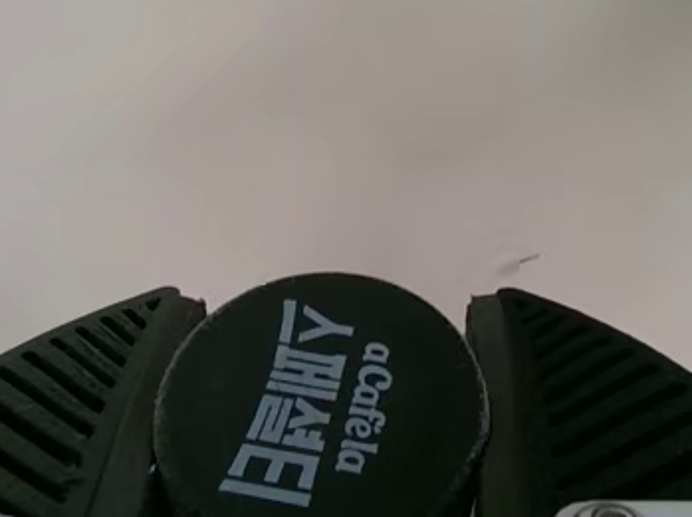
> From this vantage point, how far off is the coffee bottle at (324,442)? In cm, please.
It's about 9.1 centimeters away.
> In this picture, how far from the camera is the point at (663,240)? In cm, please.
Roughly 36.6 centimeters from the viewpoint.
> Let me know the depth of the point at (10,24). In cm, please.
Around 38.3 centimeters.
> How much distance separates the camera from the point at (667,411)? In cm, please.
I'd estimate 9.0 centimeters.
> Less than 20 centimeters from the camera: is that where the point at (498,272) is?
nope
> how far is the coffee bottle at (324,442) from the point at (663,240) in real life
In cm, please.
It's about 31.9 centimeters.
